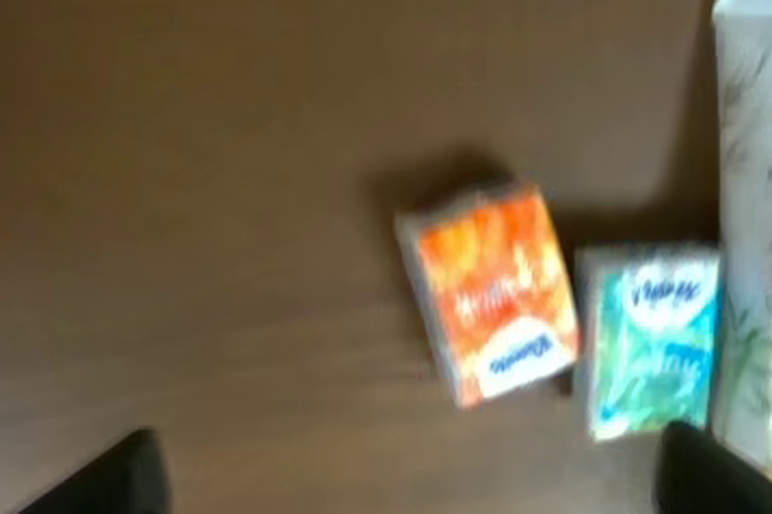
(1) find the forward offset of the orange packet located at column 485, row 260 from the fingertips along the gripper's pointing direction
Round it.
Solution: 0.15 meters.
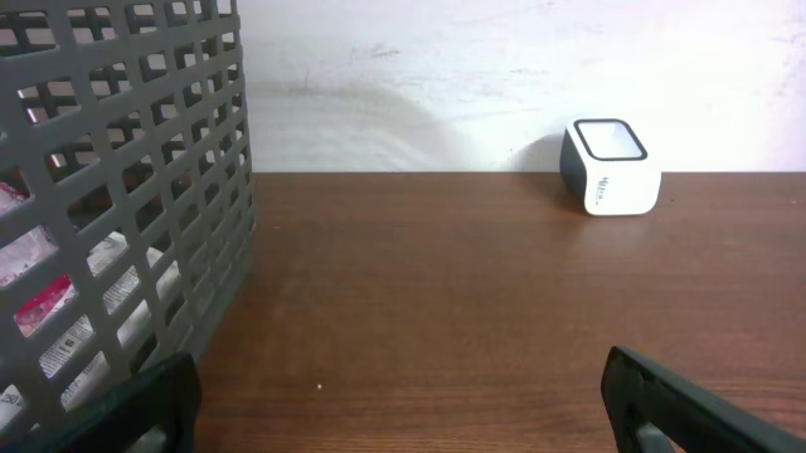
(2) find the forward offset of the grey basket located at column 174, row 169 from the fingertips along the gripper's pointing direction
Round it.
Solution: 0.16 meters.
